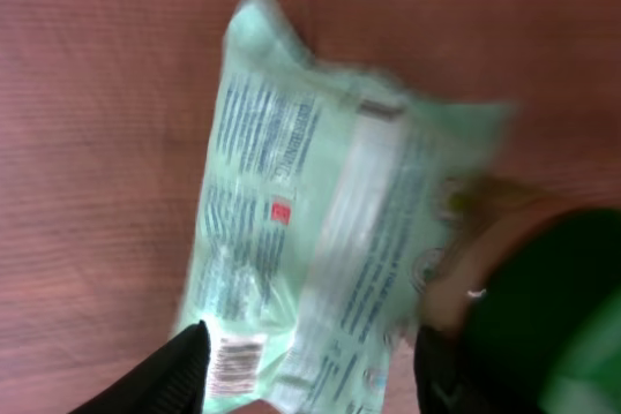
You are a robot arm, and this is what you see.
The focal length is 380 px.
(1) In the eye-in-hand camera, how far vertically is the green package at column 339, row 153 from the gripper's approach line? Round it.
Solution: up by 0.04 metres
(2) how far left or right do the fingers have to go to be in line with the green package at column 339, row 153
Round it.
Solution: right by 0.01 metres
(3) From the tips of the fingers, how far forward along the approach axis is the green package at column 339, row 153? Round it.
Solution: 0.05 metres
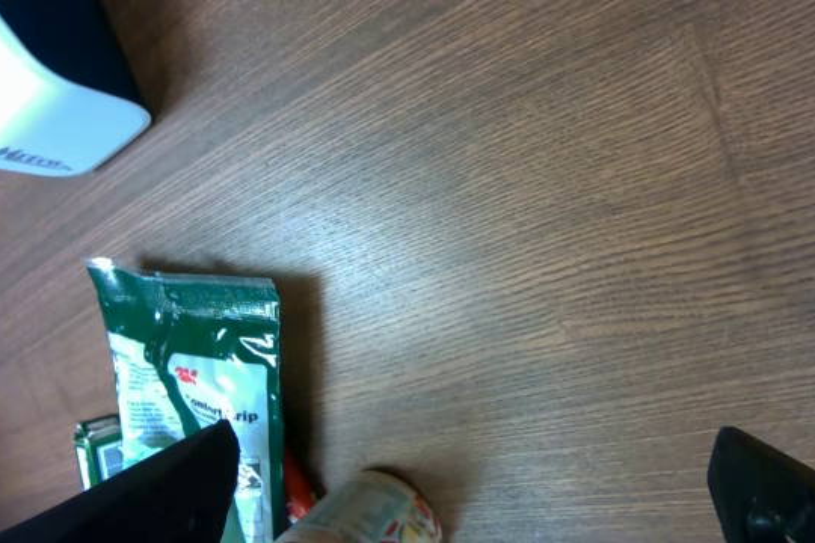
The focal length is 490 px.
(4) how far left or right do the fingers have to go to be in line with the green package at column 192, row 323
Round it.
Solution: left by 0.14 metres
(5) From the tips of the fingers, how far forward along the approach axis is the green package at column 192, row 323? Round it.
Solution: 0.14 metres
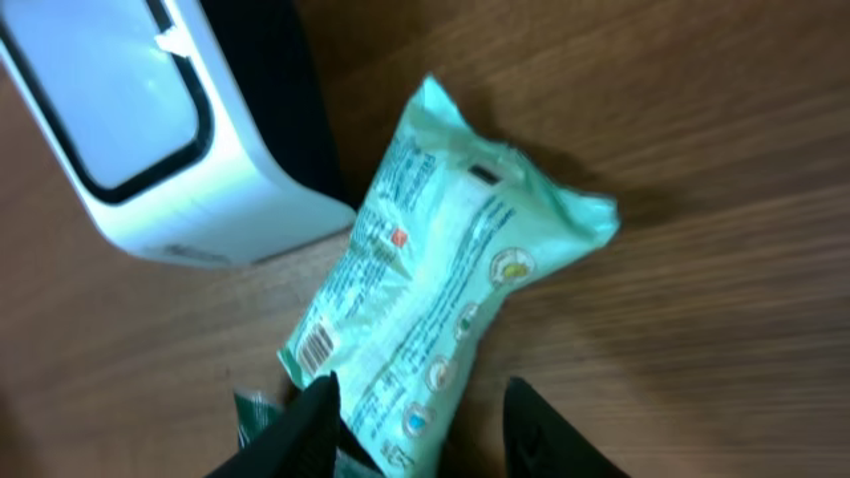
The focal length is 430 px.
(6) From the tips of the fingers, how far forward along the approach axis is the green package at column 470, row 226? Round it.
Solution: 0.04 metres
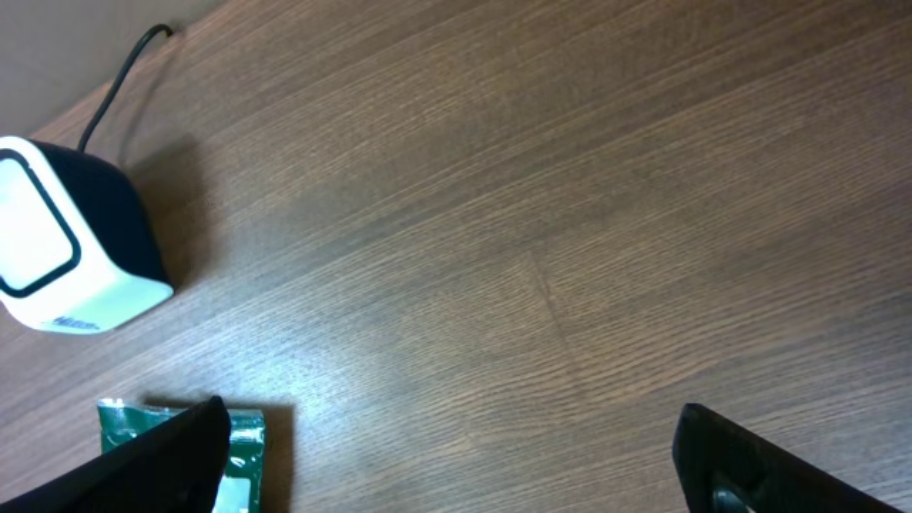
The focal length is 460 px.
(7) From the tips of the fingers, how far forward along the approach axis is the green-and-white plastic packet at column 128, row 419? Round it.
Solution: 0.17 metres
